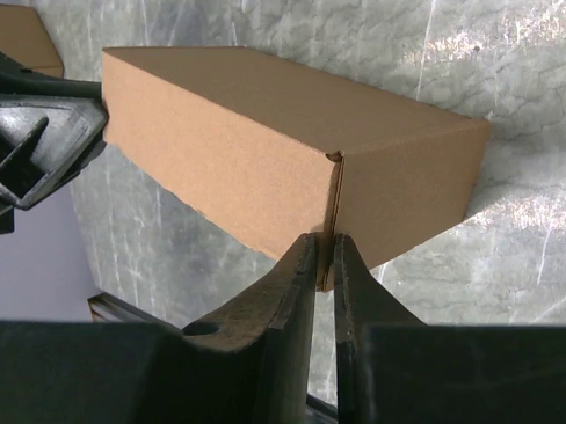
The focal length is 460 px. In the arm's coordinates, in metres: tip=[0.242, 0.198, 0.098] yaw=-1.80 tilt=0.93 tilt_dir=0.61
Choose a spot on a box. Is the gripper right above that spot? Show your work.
Box: pixel (280, 148)
Spot straight below the gripper: (394, 218)
Gap right in the picture ≈ -0.016 m
Gap up in the picture ≈ 0.031 m
Picture right, in the arm's axes = (cos(yaw), sin(yaw)) = (cos(-1.80), sin(-1.80)) = (-0.227, -0.974)
Picture up, in the arm's axes = (-sin(yaw), cos(yaw)) = (0.974, -0.227)
Move = gap right × picture right + gap up × picture up = -0.016 × (-0.227, -0.974) + 0.031 × (0.974, -0.227) = (0.034, 0.009) m
Goal = tip + move = (0.242, 0.198) + (0.034, 0.009) = (0.276, 0.207) m
Length of the move = √(0.034² + 0.009²) = 0.035 m
Lined up (within 0.02 m)? 0.035 ≥ 0.02, so no
